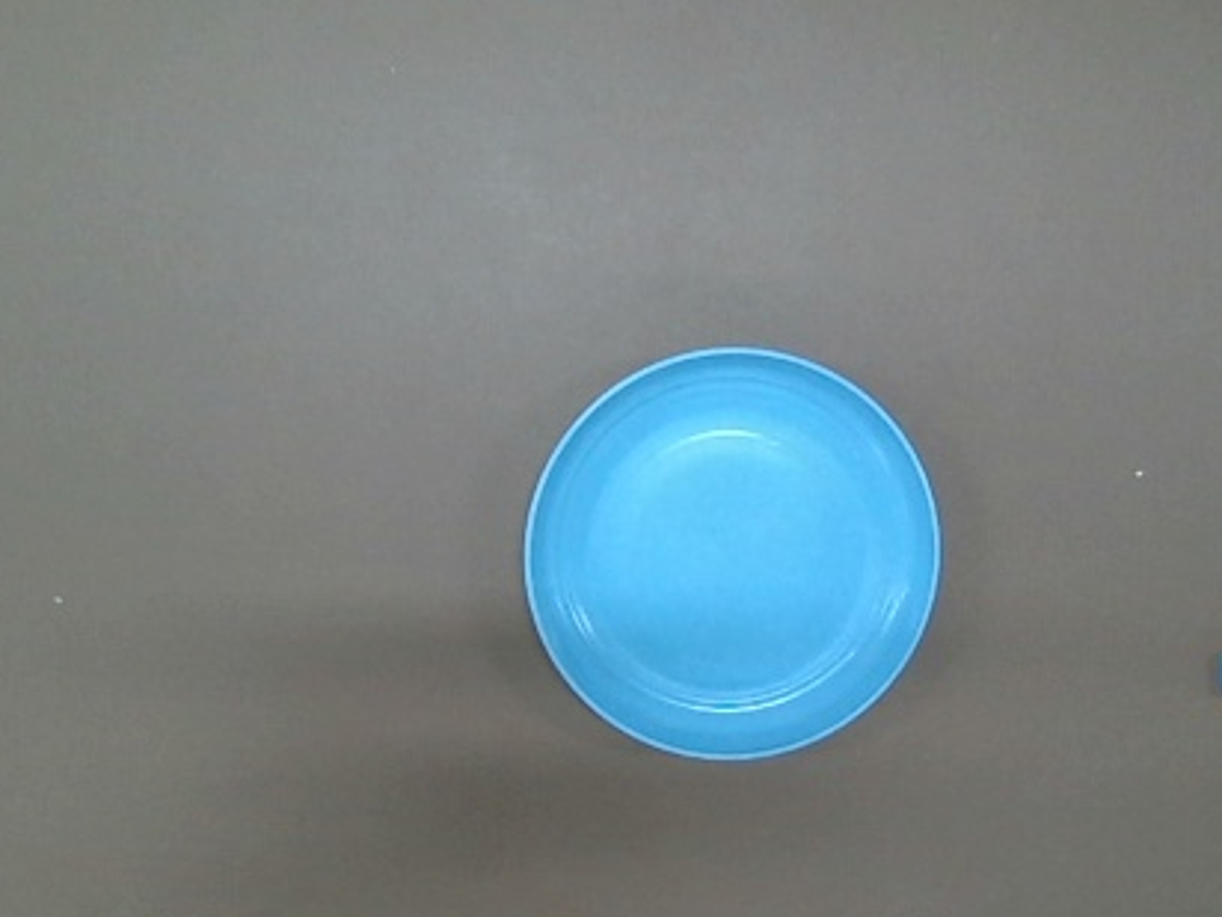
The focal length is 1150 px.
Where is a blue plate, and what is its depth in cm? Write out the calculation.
Pixel: (734, 538)
Edges: (526, 553), (938, 553)
Span in pixels = 938 - 526 = 412 px
Physical span ≈ 19.7 cm
Distance = focal length * physical span / span in pixels = 1150 * 19.7 / 412 = 55.0 cm
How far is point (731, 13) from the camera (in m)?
0.54
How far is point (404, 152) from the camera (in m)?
0.54
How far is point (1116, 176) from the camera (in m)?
0.55
